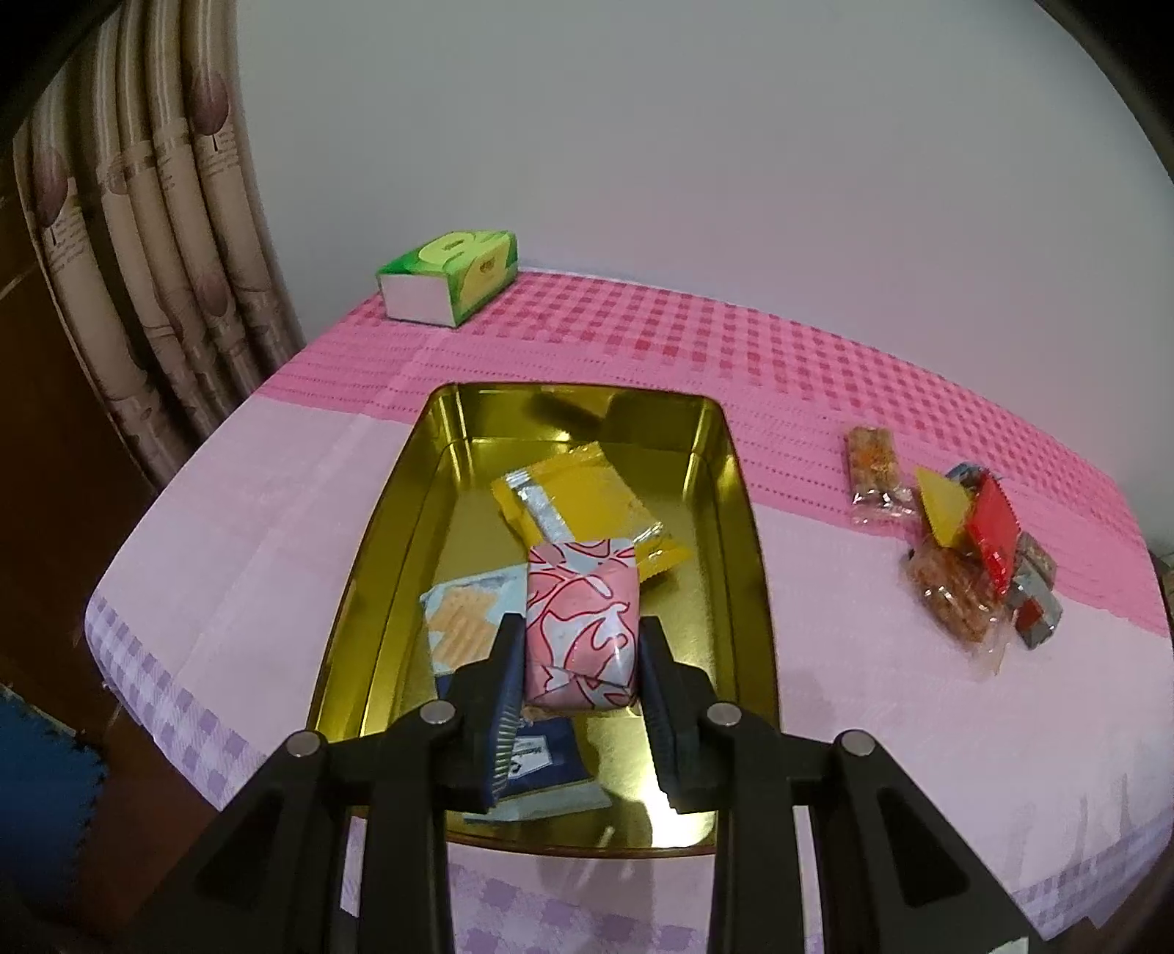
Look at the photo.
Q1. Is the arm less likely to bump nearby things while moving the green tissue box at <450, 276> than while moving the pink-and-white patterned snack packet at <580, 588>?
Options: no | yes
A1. no

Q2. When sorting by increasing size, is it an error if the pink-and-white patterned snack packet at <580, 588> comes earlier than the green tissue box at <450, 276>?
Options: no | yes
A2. no

